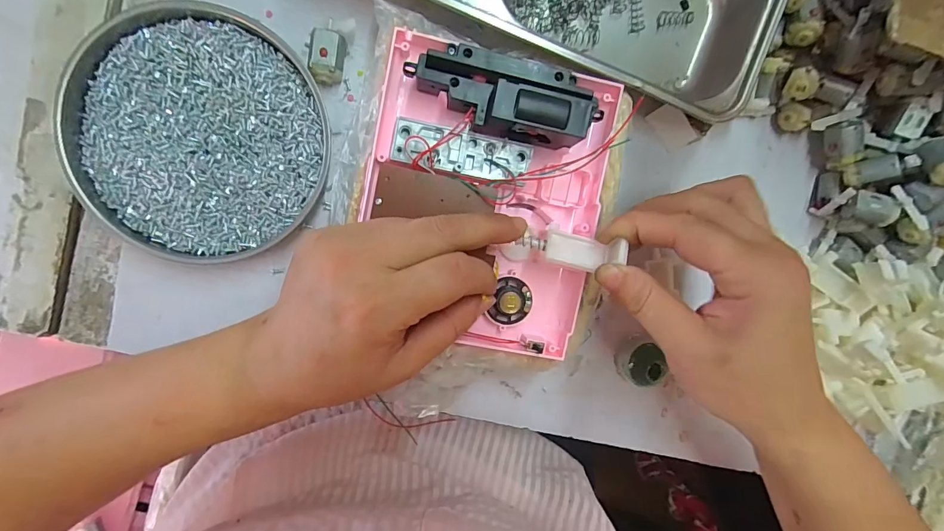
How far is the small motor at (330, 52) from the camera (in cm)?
25.1
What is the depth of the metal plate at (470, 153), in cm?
23.5
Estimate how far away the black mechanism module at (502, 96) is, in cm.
22.2
